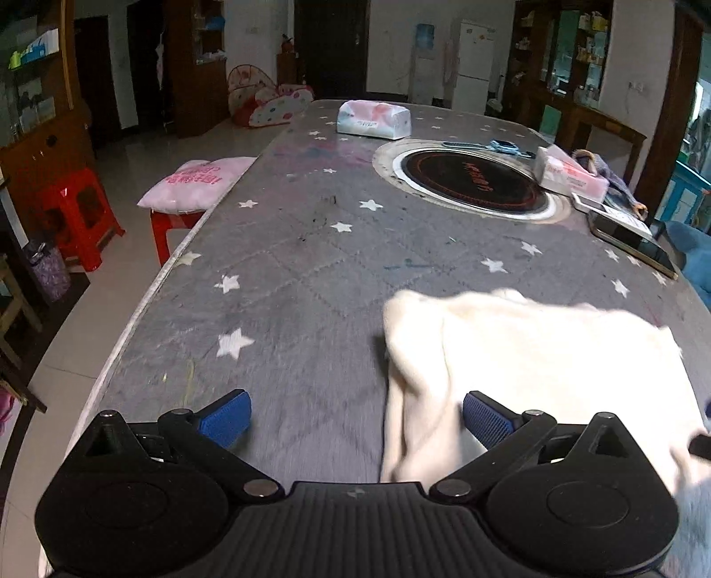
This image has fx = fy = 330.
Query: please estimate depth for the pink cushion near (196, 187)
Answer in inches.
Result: I'd say 29.6 inches.
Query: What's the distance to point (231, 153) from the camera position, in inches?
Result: Looks like 92.0 inches.
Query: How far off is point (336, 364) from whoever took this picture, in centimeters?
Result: The camera is 20.8 centimeters from point (336, 364).
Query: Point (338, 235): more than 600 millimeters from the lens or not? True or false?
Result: false
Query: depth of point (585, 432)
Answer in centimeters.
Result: Roughly 7.5 centimeters from the viewpoint.
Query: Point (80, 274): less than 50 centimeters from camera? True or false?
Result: false
